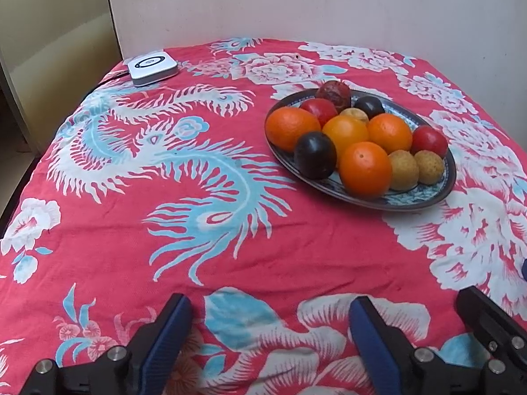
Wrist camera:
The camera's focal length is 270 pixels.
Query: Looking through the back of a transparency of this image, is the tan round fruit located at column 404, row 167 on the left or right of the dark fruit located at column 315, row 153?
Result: left
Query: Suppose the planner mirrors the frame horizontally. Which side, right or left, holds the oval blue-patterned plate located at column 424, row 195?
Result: left
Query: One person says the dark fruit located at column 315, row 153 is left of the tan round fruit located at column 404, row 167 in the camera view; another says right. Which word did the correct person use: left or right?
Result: left
